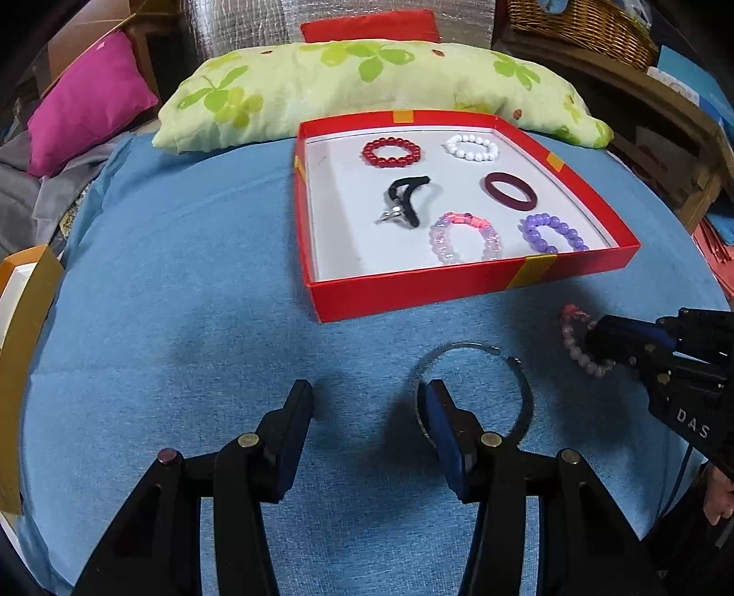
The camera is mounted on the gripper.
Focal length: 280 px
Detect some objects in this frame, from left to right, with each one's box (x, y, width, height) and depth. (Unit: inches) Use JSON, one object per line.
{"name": "red box lid", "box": [294, 110, 346, 212], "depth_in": 5.3}
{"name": "red beaded bracelet", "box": [362, 137, 59, 30], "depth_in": 9.2}
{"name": "black hair tie", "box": [380, 176, 50, 52], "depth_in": 7.2}
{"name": "white beaded bracelet", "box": [445, 134, 54, 28], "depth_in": 9.9}
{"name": "maroon bangle", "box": [484, 172, 54, 39], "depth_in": 7.8}
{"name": "purple beaded bracelet", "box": [523, 213, 66, 41], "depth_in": 7.2}

